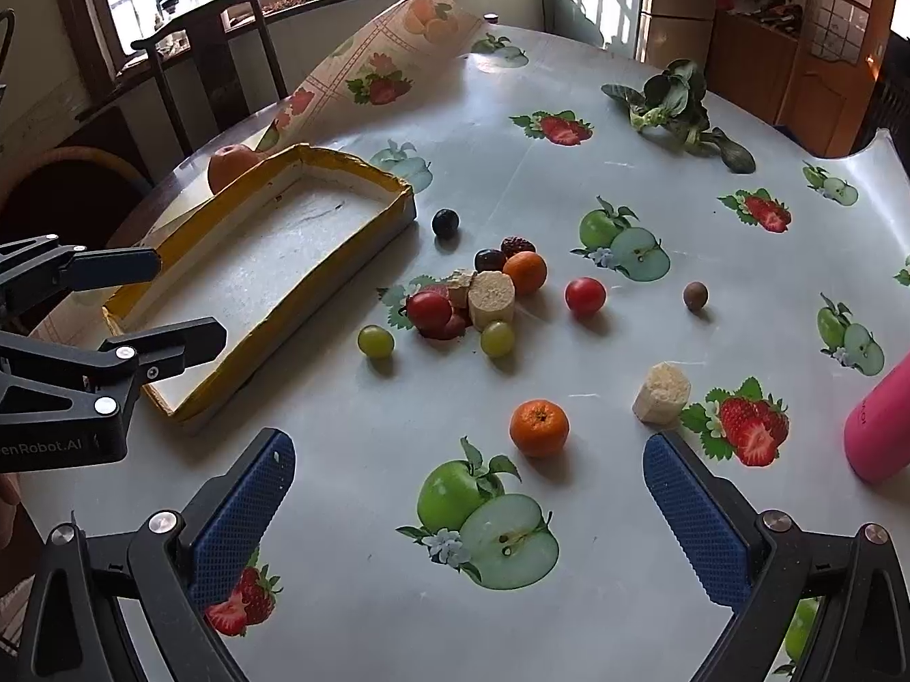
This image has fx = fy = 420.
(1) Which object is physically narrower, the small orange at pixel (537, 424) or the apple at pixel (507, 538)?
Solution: the small orange
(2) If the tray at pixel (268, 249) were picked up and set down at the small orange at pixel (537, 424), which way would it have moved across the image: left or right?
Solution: right
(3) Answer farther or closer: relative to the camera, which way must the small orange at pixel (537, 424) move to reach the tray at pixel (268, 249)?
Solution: farther
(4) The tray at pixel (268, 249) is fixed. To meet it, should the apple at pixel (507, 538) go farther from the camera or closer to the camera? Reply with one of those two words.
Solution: farther
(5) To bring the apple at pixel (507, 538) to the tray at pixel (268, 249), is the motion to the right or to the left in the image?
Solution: left
